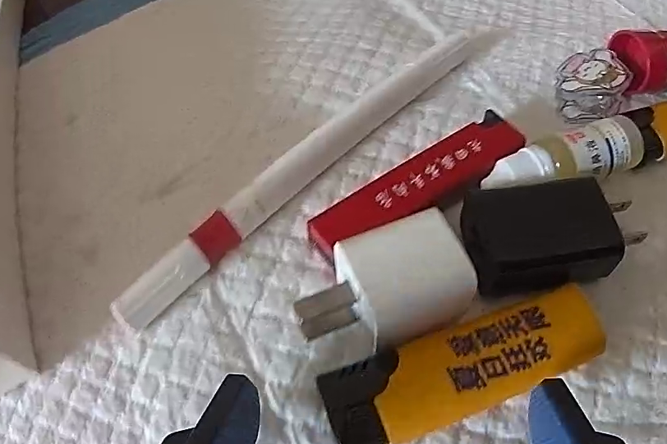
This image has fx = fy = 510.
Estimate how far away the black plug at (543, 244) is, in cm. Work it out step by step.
Physical span ~ 3.0 cm
Opposite edges: (534, 184), (550, 290)
Apparent span = sqrt((550 - 534)**2 + (290 - 184)**2) = 107 px
Depth = focal length * physical span / apparent span = 510 * 3.0 / 107 = 14.3 cm
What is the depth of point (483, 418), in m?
0.128
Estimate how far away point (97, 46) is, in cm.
19.7
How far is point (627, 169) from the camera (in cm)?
16.1
